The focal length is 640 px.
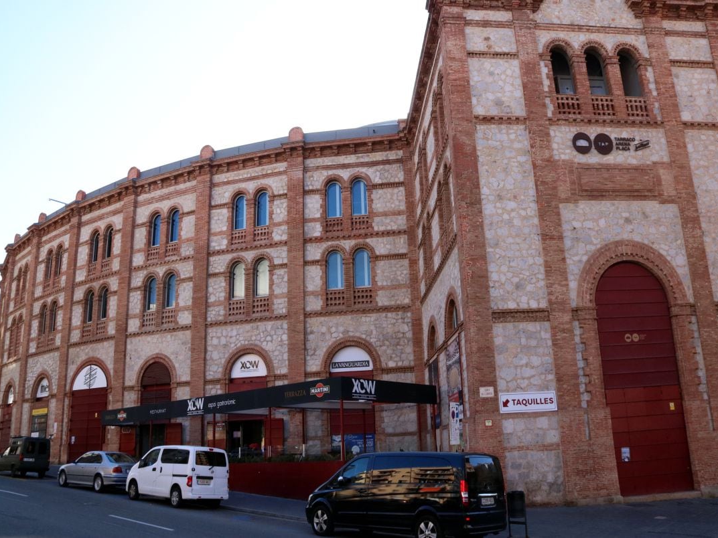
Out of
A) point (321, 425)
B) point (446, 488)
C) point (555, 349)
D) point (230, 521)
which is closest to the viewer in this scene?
point (446, 488)

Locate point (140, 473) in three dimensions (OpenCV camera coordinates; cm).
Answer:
(-664, 621, 1929)

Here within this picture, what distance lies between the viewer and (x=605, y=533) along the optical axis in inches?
527

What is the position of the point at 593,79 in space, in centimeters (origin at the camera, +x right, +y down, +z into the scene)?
(846, -686, 2294)

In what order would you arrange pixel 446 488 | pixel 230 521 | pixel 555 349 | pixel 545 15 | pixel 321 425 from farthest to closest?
pixel 321 425 → pixel 545 15 → pixel 555 349 → pixel 230 521 → pixel 446 488

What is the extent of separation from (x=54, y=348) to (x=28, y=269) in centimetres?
804

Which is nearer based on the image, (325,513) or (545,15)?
(325,513)

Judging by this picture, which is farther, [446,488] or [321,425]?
[321,425]

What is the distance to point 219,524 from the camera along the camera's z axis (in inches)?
561

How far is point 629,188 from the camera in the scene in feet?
67.6

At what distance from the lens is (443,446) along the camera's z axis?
72.1ft

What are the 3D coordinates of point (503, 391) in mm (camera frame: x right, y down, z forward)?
(4150, 3514, 18261)

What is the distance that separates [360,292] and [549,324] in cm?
1102

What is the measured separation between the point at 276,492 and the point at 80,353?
1731cm

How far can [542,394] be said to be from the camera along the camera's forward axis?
60.2ft

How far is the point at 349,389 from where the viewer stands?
63.6 ft

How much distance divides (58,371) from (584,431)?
90.2 feet

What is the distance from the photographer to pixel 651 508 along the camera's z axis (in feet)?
54.8

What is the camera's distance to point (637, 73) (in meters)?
22.5

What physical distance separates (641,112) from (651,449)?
11.1 m

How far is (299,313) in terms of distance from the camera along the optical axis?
28.4 metres

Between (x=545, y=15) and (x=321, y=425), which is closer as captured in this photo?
(x=545, y=15)

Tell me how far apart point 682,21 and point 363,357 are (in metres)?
17.9
